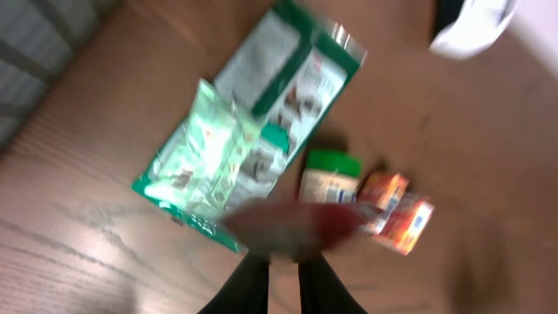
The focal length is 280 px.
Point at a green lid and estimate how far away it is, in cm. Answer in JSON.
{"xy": [328, 160], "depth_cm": 33.1}
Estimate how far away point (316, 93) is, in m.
0.366
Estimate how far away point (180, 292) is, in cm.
32.3
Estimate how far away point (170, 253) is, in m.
0.318
